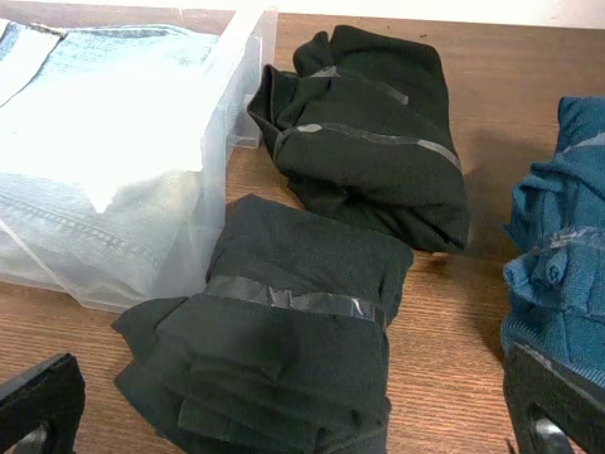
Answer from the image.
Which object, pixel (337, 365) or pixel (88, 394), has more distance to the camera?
pixel (337, 365)

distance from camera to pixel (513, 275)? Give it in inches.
approximately 9.0 inches

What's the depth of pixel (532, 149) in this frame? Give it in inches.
approximately 14.7 inches

